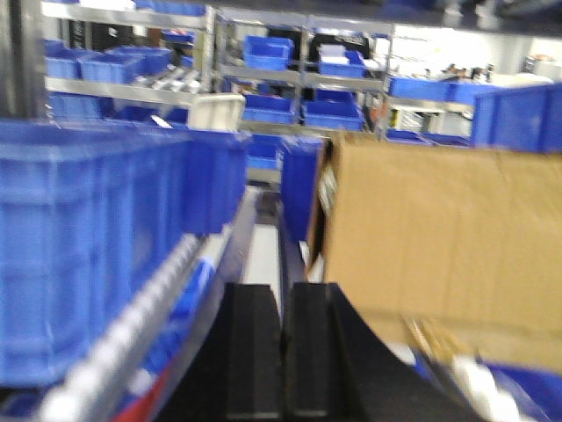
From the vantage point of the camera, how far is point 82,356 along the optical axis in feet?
1.105

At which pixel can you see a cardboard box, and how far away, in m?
[439,229], 0.385 m

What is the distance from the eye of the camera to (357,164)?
386 mm

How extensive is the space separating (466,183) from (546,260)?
3.96 inches

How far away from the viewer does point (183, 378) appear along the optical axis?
7.7 centimetres

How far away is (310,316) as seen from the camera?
9.9cm

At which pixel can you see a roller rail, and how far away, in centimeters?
(150,308), 47.3 centimeters

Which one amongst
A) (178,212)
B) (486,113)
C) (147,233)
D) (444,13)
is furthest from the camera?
(486,113)

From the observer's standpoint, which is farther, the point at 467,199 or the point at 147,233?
the point at 147,233

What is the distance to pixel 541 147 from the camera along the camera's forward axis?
86.2cm

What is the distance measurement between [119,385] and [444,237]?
30.6cm

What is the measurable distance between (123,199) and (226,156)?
327 millimetres

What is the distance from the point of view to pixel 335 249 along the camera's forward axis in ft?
1.298

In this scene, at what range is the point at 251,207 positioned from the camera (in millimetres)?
933

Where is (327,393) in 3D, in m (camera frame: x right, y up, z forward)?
(0.009, -0.036, 0.079)

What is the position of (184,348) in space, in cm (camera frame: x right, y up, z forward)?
(-7.6, -12.4, 35.0)

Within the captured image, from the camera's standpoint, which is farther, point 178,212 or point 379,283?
point 178,212

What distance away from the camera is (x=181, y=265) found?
62.1 cm

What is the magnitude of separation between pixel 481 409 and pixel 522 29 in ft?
3.013
